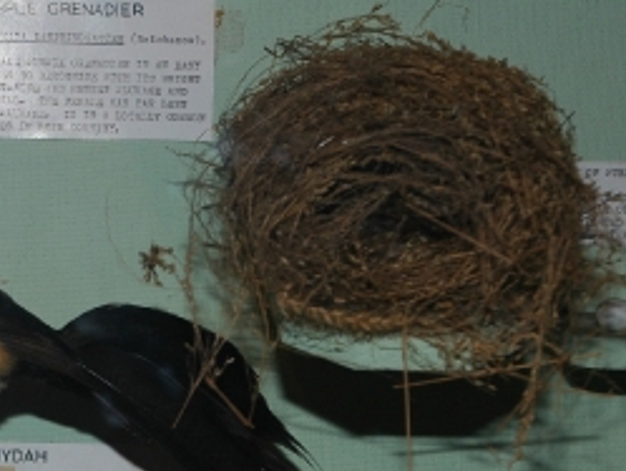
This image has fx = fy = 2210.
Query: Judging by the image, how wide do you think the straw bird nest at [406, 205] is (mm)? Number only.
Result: 151
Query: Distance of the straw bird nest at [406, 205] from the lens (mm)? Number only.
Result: 811
